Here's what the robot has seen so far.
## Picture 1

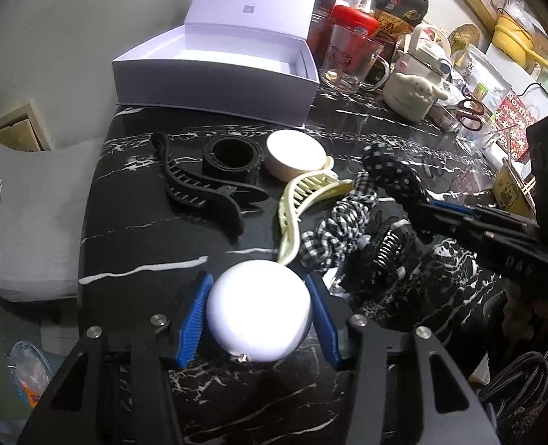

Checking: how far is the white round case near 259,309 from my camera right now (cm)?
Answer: 9.0
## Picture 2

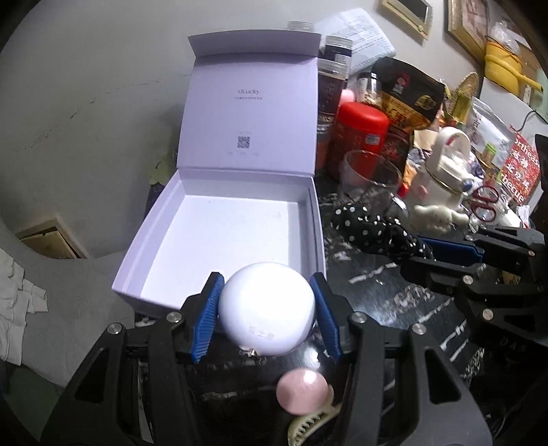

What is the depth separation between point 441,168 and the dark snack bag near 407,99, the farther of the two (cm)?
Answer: 7.4
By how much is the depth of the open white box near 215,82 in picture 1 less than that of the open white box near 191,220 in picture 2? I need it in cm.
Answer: 14.2
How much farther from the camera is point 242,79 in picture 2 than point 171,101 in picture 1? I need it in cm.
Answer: 10.2
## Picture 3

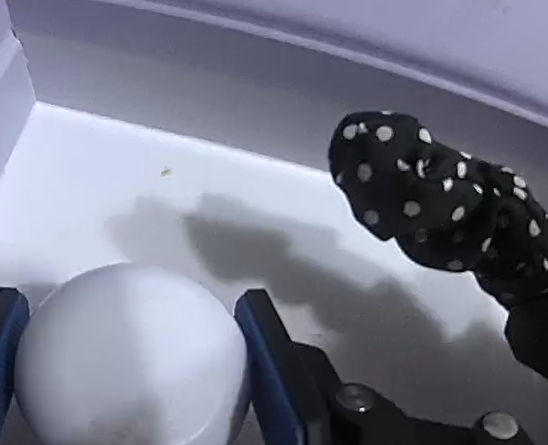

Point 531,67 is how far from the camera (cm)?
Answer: 12.9
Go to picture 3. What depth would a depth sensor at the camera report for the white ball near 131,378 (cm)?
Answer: 8.9
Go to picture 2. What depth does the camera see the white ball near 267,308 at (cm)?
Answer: 8.8
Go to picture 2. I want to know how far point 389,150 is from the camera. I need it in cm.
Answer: 36.7
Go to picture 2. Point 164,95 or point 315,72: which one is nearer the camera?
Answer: point 315,72
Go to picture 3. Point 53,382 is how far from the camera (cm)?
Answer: 8.4
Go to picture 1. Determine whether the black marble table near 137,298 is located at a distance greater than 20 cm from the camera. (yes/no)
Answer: No
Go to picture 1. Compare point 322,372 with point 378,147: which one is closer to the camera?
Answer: point 322,372
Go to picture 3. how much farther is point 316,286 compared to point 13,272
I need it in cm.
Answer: 2.3
